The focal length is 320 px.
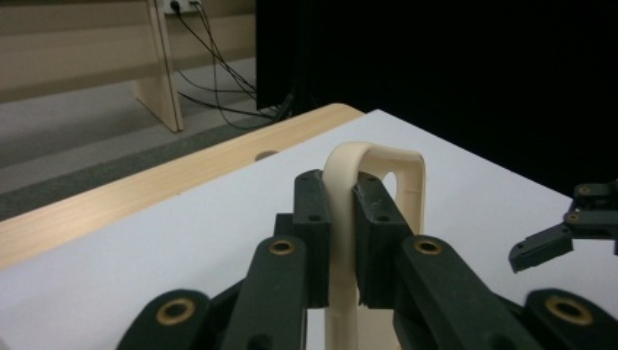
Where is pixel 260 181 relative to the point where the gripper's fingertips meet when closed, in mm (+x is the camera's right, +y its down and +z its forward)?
(-71, 2, 293)

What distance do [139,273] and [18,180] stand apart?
1.480 meters

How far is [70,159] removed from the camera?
1.450m

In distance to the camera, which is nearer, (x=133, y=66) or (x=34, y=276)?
(x=34, y=276)

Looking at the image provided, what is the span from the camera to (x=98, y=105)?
1.869 metres

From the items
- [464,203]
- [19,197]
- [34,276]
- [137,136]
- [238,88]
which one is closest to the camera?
[34,276]

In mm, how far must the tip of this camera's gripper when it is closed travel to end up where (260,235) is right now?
240

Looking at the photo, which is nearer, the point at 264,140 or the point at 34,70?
the point at 264,140

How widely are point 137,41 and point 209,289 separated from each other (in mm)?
1416

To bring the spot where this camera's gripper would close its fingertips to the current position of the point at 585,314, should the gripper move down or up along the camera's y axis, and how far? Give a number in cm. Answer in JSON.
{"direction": "down", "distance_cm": 1.6}

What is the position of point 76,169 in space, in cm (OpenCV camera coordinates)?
(-103.2, -2.1, 139.8)

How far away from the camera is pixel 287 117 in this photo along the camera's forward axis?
61.13 inches

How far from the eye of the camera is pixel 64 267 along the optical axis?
28.7 cm

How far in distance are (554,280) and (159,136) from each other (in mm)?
1718

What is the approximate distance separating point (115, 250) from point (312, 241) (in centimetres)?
30.1

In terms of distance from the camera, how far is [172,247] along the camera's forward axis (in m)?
0.315

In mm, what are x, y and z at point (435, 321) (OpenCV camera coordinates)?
(22, 25, 54)

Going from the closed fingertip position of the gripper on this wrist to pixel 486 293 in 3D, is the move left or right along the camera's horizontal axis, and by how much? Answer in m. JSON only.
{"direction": "right", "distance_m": 0.021}

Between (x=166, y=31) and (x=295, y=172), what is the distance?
1.295 m

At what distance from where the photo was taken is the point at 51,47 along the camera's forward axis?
1176 mm

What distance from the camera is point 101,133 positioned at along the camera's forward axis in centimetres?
164.1

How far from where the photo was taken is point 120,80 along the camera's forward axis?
1390 millimetres

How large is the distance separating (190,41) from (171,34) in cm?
9.1

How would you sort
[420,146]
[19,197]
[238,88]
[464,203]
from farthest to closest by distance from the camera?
1. [238,88]
2. [19,197]
3. [420,146]
4. [464,203]

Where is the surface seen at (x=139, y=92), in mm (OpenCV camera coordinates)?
(-995, -485, 1855)

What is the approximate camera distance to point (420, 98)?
1.135 meters

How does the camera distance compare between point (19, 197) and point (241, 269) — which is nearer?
point (241, 269)
